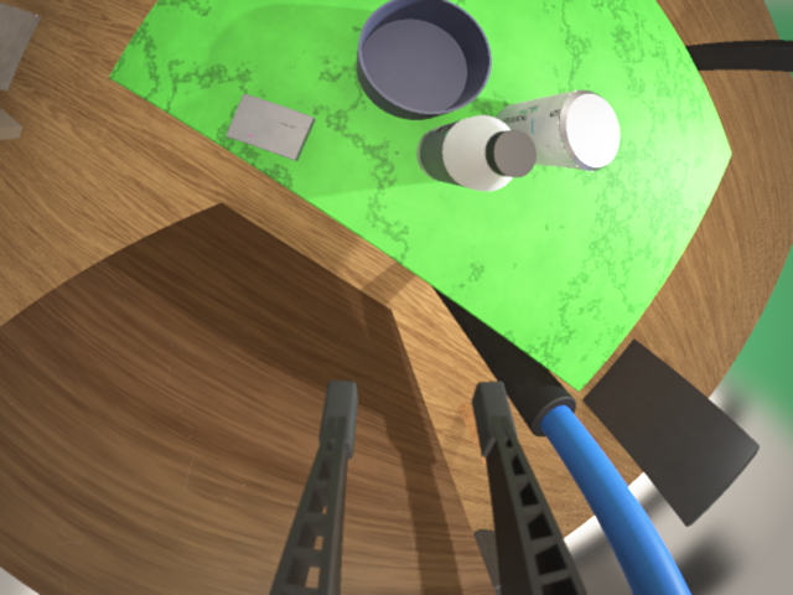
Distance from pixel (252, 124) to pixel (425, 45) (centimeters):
18.1 cm
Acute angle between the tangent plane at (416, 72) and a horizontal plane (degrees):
0°
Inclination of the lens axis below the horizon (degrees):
65°
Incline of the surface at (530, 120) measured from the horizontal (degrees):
90°
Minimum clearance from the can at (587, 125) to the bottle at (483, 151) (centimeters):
2.8 cm
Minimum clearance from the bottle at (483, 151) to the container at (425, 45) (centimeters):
0.9 cm
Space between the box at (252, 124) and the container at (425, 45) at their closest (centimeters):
5.2 cm
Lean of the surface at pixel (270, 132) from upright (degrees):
90°
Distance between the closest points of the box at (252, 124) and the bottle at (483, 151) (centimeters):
10.1 cm
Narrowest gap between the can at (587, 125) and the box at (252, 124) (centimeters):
17.6 cm
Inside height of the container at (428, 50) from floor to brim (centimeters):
5.1 cm
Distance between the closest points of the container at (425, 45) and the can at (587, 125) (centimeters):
4.0 cm
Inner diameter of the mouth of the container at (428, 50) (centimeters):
10.9 cm
